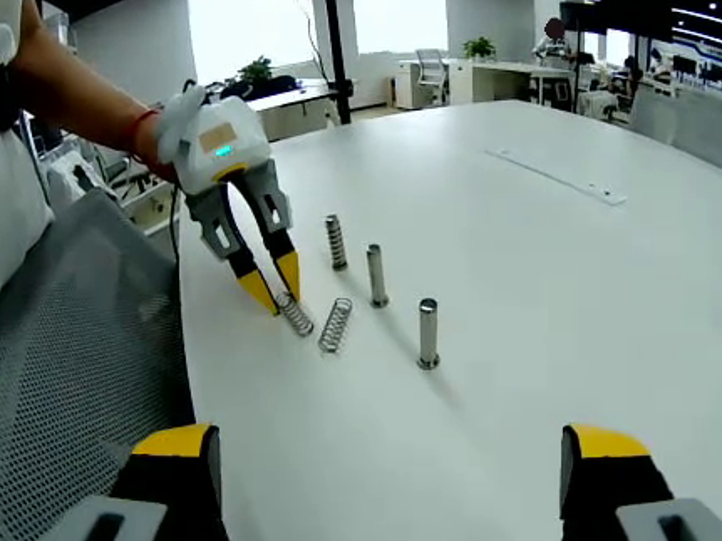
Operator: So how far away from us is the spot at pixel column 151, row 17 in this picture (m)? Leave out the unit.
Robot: 3.0
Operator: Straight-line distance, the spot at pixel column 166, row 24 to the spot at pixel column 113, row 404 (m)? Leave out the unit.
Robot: 4.9
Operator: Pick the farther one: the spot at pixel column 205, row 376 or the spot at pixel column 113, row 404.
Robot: spot at pixel column 205, row 376
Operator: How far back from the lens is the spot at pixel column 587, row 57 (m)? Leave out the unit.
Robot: 2.8
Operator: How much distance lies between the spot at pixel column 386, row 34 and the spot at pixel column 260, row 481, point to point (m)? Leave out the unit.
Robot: 5.5
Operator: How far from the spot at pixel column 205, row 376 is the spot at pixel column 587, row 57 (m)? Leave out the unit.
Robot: 4.3
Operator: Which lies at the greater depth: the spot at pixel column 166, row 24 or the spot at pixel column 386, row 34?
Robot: spot at pixel column 386, row 34
